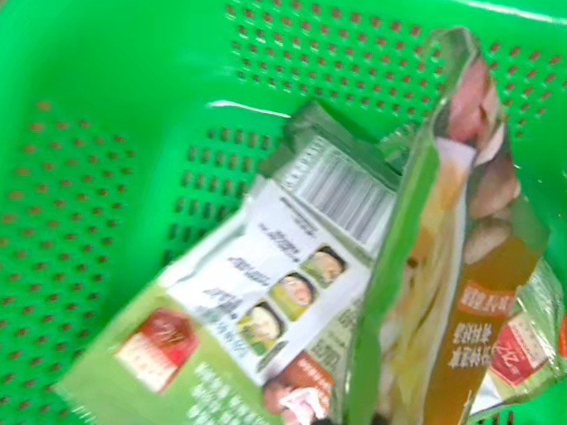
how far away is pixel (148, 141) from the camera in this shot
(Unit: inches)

I'd say 9.8 in.

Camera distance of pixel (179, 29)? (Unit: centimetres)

About 21.2 cm.

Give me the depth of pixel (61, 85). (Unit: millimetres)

Approximately 195 mm.

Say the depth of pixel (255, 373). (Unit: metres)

Somewhere near 0.231 m.

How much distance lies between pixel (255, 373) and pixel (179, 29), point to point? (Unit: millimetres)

Straight line: 127 mm.

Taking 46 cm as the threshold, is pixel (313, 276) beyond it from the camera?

Nope

